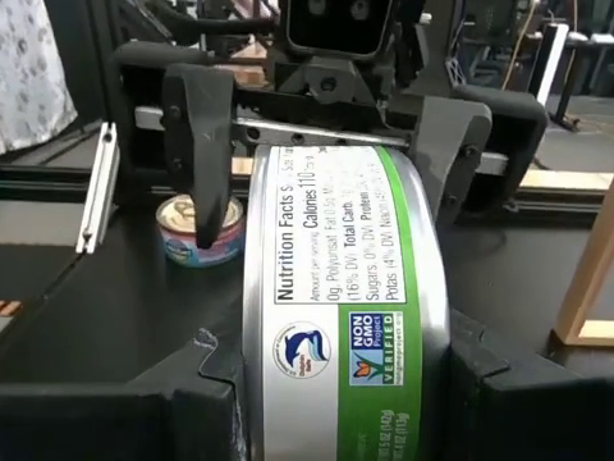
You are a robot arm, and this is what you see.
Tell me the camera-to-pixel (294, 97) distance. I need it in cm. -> 18.2 cm.
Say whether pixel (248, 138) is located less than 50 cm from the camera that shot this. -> Yes.
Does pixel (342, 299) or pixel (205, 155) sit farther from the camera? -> Pixel (205, 155).
